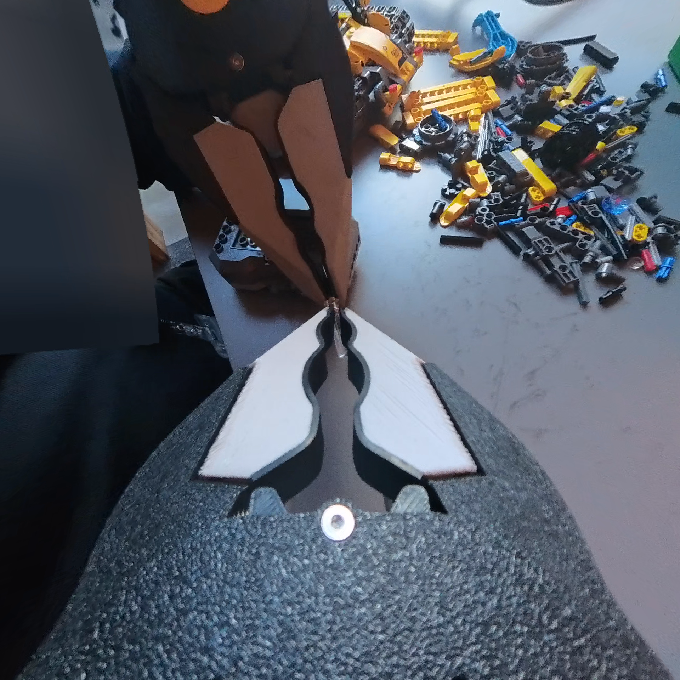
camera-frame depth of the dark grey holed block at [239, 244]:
203 millimetres
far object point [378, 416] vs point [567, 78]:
point [567, 78]
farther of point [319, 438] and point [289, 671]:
point [319, 438]
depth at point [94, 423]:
176 millimetres
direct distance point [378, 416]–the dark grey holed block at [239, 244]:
174 millimetres
